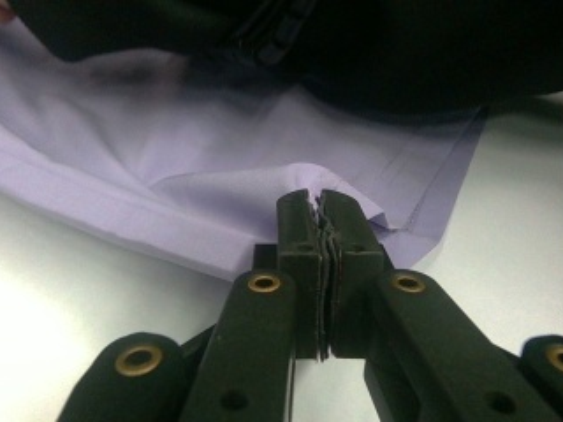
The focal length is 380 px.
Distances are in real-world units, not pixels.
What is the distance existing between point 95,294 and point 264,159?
9.5 cm

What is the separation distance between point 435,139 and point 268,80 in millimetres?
98

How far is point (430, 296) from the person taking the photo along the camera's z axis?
6.9cm

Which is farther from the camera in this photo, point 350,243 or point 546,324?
point 546,324

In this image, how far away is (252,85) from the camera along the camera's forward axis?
0.211 meters

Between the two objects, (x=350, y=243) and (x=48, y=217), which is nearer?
(x=350, y=243)

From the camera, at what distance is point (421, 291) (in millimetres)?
71

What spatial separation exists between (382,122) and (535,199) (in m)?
0.086

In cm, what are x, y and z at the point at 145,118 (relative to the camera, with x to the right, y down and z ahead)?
(-6.9, -4.7, 19.1)

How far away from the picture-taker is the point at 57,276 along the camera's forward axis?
152mm

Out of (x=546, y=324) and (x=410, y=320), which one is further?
(x=546, y=324)

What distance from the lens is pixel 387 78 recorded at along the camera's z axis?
190mm

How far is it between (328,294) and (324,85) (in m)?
0.153

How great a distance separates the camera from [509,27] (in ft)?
0.549

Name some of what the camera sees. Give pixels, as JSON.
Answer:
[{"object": "hem fabric", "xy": [319, 189]}]

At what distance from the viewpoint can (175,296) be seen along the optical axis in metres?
0.150

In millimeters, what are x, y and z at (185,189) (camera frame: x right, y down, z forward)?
(-40, -9, 159)

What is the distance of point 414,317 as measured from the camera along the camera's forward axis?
2.51 inches
